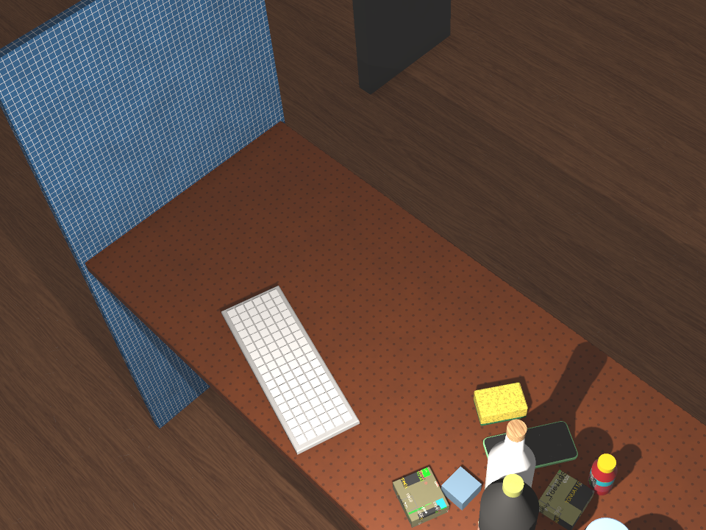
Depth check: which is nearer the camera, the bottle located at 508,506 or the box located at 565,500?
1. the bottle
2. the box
1.
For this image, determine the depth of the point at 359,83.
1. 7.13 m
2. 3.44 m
2.
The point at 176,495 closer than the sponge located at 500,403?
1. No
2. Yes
1.
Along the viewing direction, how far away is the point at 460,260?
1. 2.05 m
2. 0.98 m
1.
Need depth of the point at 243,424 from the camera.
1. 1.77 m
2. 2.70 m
2.
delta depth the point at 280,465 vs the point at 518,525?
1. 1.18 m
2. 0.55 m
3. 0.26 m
1.
